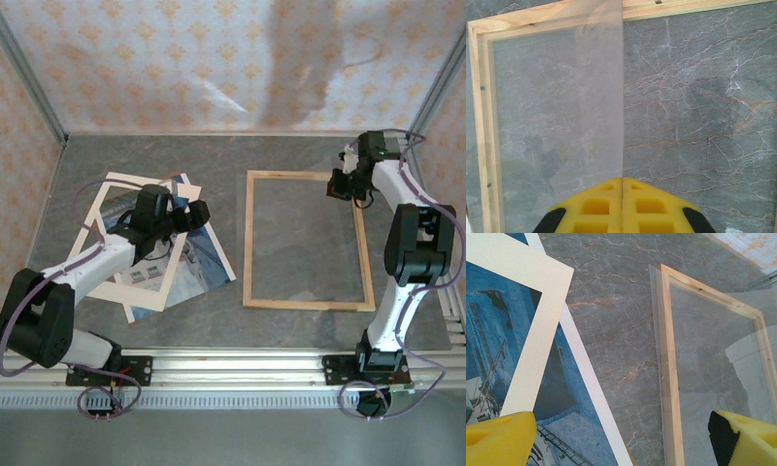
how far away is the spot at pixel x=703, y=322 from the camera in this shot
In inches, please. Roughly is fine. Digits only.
14
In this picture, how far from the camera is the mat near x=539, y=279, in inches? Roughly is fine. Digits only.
8
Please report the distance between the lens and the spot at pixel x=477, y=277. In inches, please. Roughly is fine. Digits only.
7
